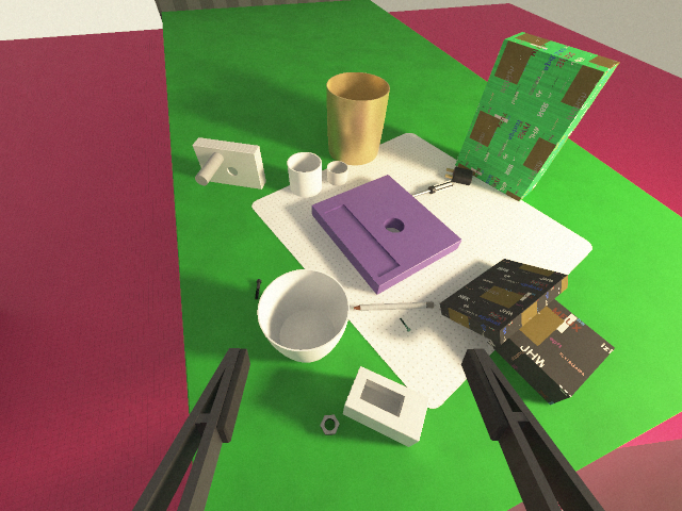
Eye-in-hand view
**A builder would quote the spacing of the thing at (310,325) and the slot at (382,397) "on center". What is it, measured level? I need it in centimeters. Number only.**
13

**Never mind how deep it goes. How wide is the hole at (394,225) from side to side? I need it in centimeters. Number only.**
3

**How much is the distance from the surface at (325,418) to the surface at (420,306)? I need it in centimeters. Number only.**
20

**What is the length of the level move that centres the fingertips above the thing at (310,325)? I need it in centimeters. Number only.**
14

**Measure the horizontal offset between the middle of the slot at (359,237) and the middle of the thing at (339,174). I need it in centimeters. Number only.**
18

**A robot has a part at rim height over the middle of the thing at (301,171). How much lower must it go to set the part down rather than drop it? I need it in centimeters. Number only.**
5

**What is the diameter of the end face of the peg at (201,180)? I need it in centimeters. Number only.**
2

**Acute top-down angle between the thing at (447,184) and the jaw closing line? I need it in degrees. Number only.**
25

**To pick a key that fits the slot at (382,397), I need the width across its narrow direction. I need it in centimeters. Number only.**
2

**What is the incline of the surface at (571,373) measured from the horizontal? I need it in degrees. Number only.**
0

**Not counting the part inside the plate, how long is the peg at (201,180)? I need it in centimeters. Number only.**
7

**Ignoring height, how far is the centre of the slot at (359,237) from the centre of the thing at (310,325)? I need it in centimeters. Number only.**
18

